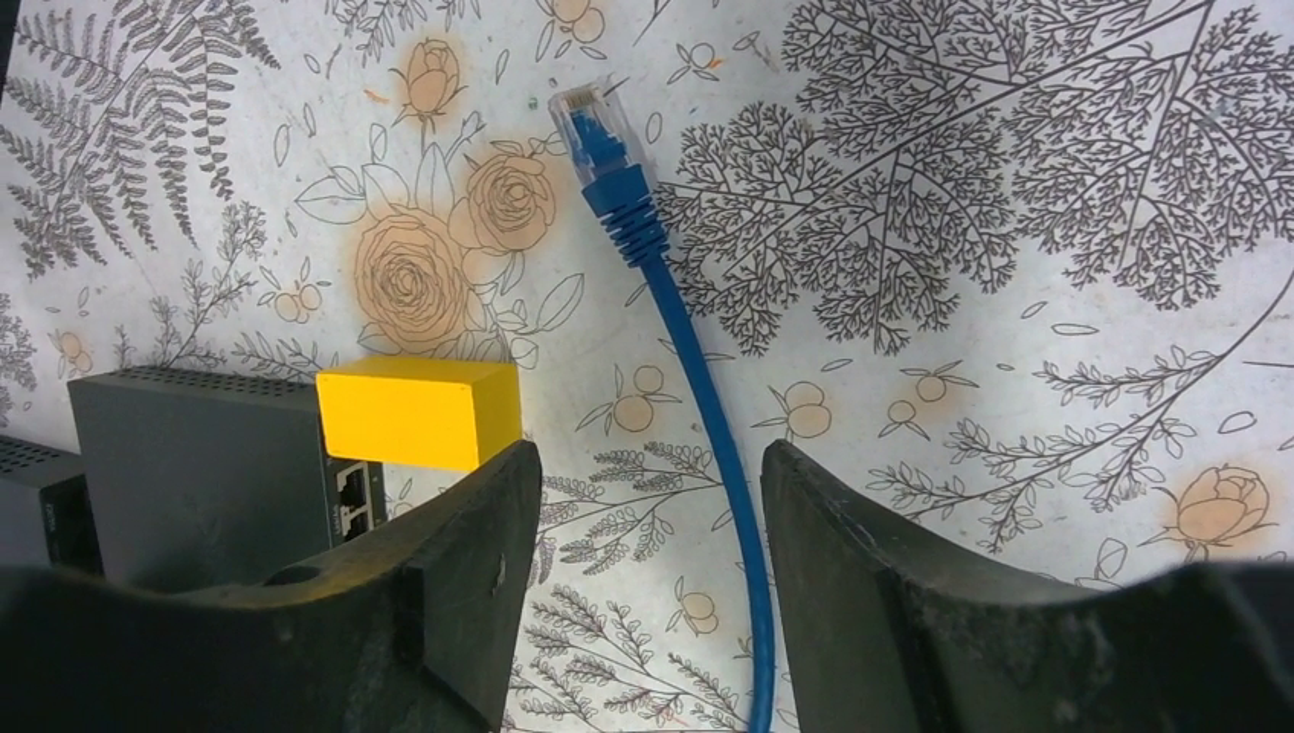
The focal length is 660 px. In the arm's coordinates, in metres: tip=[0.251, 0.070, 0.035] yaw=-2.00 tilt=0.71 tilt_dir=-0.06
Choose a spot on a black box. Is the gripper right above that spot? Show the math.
Black box: pixel (222, 495)
Going straight down, the gripper lands at: (686, 416)
Offset right in the picture ≈ -0.141 m
Offset up in the picture ≈ -0.029 m
Picture right, in the arm's axes = (cos(yaw), sin(yaw)) = (cos(-2.00), sin(-2.00)) = (-0.416, -0.909)
Picture up, in the arm's axes = (-sin(yaw), cos(yaw)) = (0.909, -0.416)
Move = offset right × picture right + offset up × picture up = -0.141 × (-0.416, -0.909) + (-0.029) × (0.909, -0.416) = (0.032, 0.140) m
New position = tip + move = (0.251, 0.070) + (0.032, 0.140) = (0.283, 0.210) m
Distance to move = √(0.032² + 0.140²) = 0.144 m
Lined up (within 0.02 m)? 0.144 ≥ 0.02, so no
